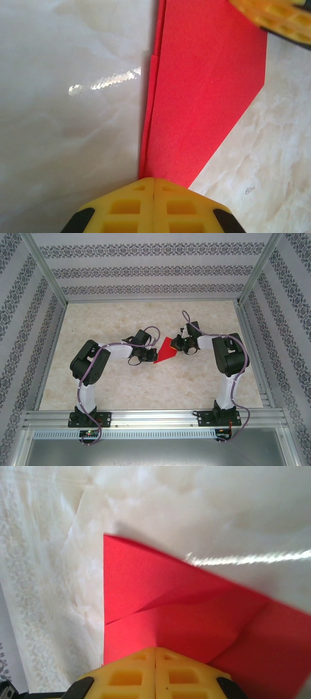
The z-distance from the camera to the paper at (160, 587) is 0.08 m.
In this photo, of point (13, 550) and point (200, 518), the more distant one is point (13, 550).
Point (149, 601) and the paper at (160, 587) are 0.01 m apart.
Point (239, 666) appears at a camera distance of 0.06 m.
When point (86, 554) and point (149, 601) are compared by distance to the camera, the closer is point (149, 601).
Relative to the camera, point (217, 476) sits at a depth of 0.06 m.
